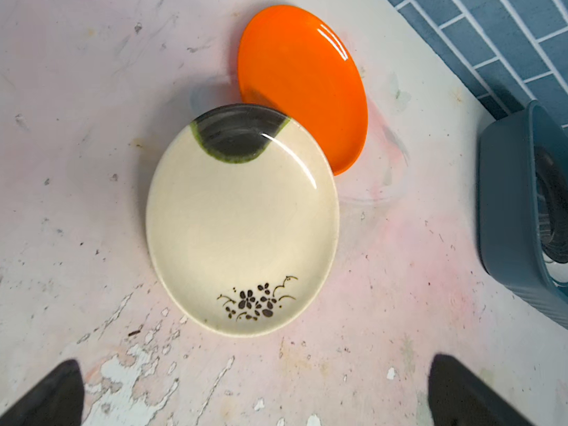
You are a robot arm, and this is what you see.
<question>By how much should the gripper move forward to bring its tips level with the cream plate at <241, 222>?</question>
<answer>16.1cm</answer>
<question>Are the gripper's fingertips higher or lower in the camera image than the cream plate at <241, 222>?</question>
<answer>Lower</answer>
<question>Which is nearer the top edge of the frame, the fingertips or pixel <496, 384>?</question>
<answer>The fingertips</answer>
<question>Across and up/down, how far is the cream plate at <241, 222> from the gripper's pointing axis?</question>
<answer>Left by 0.8cm; down by 6.7cm</answer>
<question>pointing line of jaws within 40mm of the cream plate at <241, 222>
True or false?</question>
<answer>False</answer>
